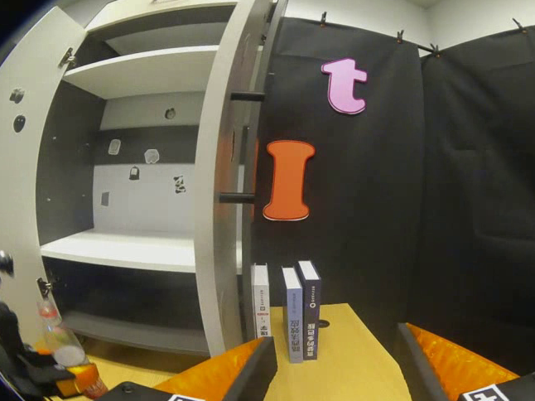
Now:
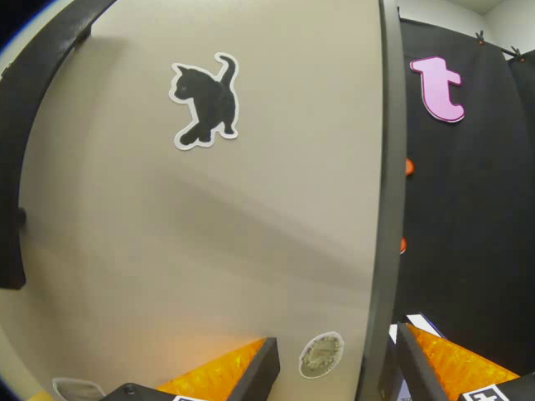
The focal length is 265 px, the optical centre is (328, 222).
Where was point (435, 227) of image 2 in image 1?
[330, 198]
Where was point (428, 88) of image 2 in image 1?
[334, 86]
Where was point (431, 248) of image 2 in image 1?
[327, 215]
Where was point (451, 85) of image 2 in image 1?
[357, 83]
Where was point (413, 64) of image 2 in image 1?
[324, 66]
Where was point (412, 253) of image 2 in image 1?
[311, 218]
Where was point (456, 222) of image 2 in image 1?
[349, 195]
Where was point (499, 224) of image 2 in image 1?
[390, 196]
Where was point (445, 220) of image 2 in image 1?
[339, 193]
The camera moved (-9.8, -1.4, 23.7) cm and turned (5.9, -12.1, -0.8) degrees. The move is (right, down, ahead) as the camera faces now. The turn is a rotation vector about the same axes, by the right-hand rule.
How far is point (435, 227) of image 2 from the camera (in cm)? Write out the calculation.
Match in image 1: (330, 198)
Lens distortion: too large to triangulate
Estimated depth ≈ 75.0 cm
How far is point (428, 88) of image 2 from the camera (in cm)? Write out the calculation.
Match in image 1: (334, 86)
Lens distortion: too large to triangulate
Estimated depth ≈ 74.2 cm
